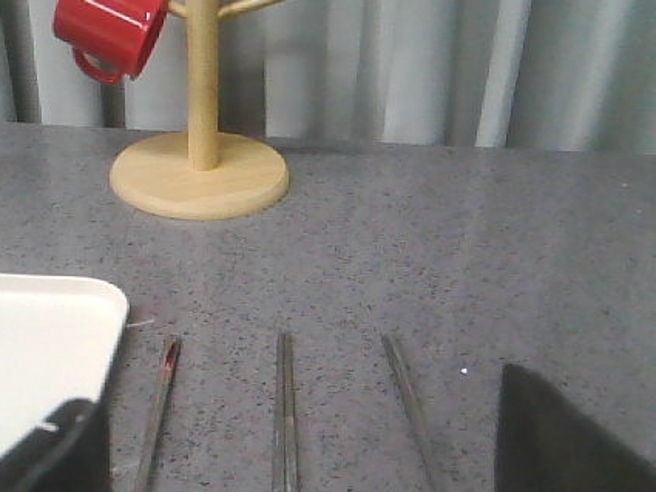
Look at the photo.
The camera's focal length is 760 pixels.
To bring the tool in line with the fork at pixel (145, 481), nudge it left.
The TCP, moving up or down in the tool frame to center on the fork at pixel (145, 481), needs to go 7 in down.
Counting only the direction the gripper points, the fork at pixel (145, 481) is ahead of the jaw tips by 8 in.
